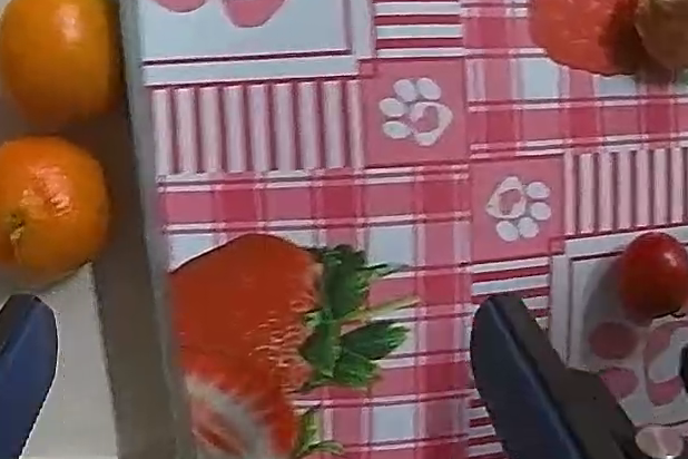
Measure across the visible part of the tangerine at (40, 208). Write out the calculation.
True size: about 3.4 cm
Endpoints: (12, 268), (71, 143)
Apparent size = sqrt((71 - 12)^2 + (268 - 143)^2) = 138 px
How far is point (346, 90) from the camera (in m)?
0.185
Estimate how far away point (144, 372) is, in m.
0.183
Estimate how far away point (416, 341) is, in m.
0.184
